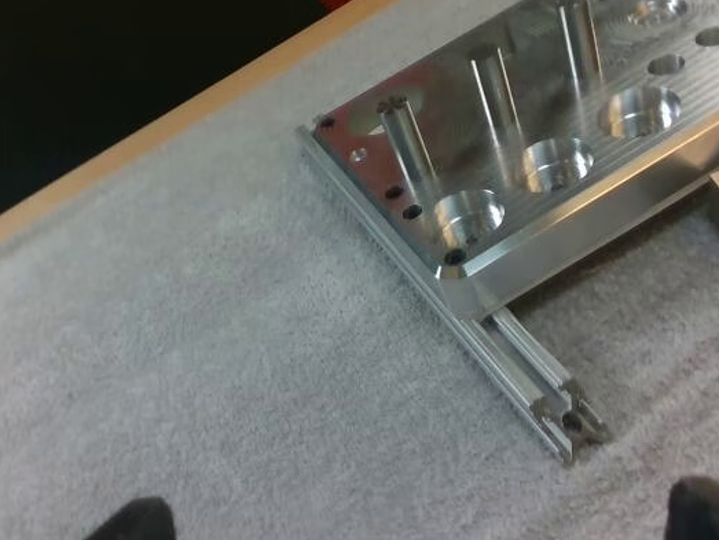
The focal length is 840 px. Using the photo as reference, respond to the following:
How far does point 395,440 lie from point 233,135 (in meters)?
0.343

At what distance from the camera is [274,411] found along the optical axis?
17.55 inches

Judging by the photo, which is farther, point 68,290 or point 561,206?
point 68,290

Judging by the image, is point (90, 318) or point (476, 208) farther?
point (90, 318)

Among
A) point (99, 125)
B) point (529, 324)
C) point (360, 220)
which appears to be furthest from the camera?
point (99, 125)

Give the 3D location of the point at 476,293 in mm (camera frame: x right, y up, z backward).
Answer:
(56, -11, -399)

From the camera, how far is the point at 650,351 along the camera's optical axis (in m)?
0.389

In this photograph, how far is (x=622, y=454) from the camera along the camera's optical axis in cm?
35.7

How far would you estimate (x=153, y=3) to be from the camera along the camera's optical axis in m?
0.824

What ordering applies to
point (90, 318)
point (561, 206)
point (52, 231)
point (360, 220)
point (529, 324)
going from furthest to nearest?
point (52, 231), point (90, 318), point (360, 220), point (529, 324), point (561, 206)

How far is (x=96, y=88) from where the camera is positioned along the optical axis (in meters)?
0.832

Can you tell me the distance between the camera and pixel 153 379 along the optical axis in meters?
0.497

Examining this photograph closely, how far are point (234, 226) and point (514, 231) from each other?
242 mm

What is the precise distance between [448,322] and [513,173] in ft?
0.271

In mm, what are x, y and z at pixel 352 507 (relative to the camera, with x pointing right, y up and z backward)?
(-3, -110, -386)

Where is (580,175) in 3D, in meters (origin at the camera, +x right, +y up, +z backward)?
(0.108, 0.046, -0.409)

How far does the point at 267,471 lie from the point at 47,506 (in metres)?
0.129

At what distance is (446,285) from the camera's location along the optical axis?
396mm

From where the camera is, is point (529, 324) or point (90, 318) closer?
point (529, 324)

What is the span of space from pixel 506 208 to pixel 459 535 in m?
0.156

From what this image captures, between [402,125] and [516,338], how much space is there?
123 millimetres

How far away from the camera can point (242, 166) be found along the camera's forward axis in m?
0.627

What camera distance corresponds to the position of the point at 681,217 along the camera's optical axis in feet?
1.445
